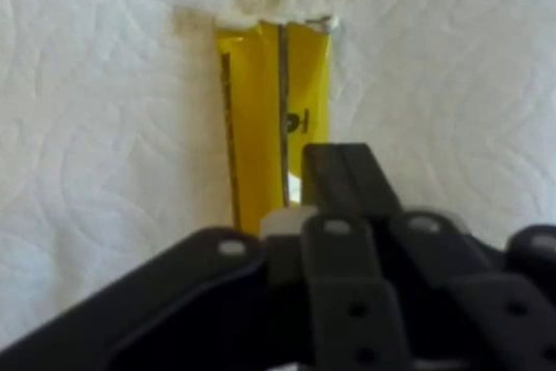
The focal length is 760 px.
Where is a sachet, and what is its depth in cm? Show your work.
Position in the image: (257, 125)
Opposite edges: (227, 130), (328, 122)
Size in pixels = √((328 − 227)² + (130 − 122)²) = 101 px
Physical size ≈ 2.5 cm
Distance = focal length × physical size ÷ size in pixels = 760 × 2.5 ÷ 101 = 18.8 cm
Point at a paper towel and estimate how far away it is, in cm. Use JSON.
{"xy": [35, 33], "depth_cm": 18.3}
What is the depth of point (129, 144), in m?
0.194
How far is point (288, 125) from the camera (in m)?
0.188
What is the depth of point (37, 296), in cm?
20.9
